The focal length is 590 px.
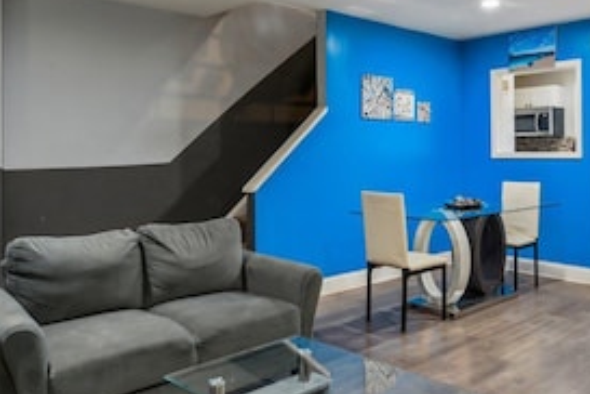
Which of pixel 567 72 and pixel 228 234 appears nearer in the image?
pixel 228 234

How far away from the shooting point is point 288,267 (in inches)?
130

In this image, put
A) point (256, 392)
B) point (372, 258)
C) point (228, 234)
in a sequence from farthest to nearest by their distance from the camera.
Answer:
point (372, 258) → point (228, 234) → point (256, 392)

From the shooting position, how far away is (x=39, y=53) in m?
4.69

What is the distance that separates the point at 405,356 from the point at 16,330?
213 cm

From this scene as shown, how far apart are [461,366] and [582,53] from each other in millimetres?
3416

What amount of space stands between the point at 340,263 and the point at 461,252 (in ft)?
4.26

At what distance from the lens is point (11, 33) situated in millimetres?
4570

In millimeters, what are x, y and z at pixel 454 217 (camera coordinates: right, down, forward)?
(1228, 141, 4366)

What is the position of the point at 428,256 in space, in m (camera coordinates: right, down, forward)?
(1.04, 0.44, 4.44)

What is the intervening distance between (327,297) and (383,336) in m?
1.16

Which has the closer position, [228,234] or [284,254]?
[228,234]

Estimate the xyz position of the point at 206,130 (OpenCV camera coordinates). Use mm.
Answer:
(-802, -652, 5687)

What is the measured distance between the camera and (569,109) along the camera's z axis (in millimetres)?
5929

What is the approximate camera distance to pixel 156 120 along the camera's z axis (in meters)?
5.35

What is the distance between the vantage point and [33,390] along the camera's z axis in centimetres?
236

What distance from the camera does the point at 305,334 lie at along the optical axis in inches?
130

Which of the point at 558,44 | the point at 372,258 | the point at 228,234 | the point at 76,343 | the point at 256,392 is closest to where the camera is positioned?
the point at 256,392

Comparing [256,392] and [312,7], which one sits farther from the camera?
[312,7]

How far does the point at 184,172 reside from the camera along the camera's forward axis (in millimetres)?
5576

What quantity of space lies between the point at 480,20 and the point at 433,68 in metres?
0.82

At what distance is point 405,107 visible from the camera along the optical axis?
18.7ft

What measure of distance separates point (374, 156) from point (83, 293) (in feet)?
10.6
